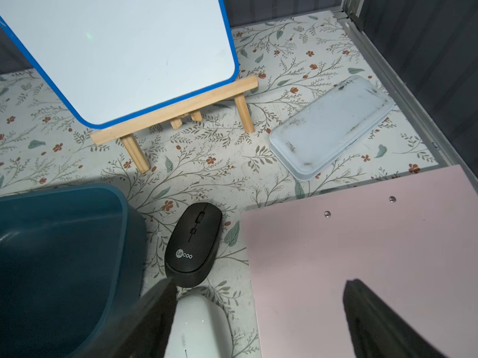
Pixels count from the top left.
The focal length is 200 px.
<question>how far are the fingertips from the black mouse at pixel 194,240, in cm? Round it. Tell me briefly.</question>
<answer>Around 17 cm, I'd say.</answer>
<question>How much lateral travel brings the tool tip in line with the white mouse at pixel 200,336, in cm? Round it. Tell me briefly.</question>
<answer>I'd say 6 cm left.</answer>
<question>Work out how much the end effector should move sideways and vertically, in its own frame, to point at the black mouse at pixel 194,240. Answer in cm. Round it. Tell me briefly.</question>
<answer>The gripper should go 9 cm left and 9 cm down.</answer>
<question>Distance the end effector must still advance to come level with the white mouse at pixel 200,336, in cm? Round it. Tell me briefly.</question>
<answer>About 5 cm along the axis.</answer>
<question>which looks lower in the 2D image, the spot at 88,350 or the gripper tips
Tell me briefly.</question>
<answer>In the 2D image, the spot at 88,350 appears lower than the gripper tips.</answer>
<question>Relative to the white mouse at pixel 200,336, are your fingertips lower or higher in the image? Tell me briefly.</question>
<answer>In the image, the fingertips appear higher than the white mouse at pixel 200,336.</answer>
